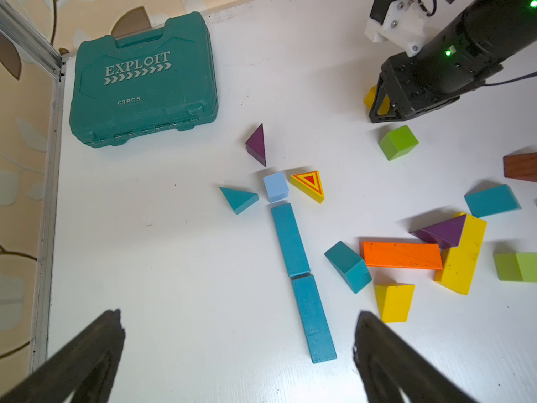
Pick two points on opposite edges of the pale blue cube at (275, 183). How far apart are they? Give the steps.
Real span ≈ 3.7 cm
Endpoints: (272, 174), (280, 200)
Apparent span = √((280 - 272)² + (200 - 174)²) = 27 px
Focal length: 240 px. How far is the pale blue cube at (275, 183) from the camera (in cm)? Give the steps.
Distance = focal length · real span / apparent span = 240 · 3.7 / 27 = 32.9 cm
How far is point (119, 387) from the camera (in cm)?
31.8
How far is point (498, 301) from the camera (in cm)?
28.2
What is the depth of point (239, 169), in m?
0.38
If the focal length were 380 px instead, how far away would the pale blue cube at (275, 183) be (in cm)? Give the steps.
Distance = focal length · real span / apparent span = 380 · 3.7 / 27 = 52.1 cm
